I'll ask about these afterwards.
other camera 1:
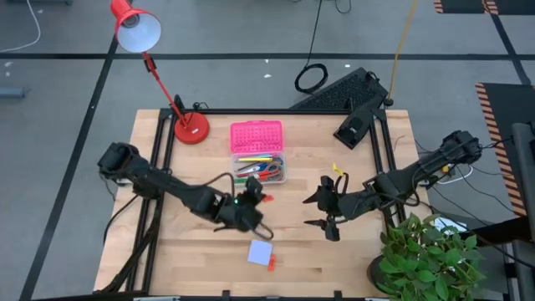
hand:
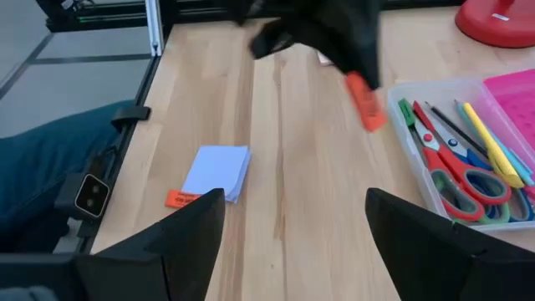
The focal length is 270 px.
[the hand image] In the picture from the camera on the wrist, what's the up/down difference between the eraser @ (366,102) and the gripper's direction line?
Up by 1.3 cm
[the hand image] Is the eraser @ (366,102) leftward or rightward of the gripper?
Right
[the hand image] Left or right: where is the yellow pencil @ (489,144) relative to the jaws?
Right
